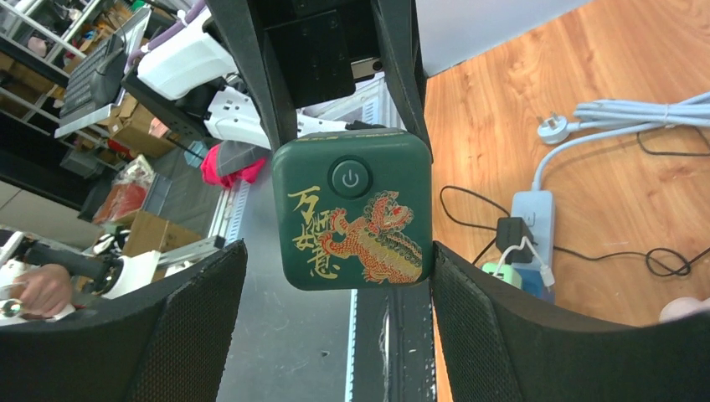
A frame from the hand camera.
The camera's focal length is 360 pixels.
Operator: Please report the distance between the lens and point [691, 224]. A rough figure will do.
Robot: 0.35 metres
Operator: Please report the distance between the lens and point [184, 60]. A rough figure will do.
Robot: 0.38 metres
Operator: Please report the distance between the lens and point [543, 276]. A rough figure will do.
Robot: 0.32 metres
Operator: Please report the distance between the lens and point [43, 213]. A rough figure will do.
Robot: 3.36 metres
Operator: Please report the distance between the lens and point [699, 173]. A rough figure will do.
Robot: 0.36 metres
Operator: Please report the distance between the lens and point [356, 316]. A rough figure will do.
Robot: 0.53 metres
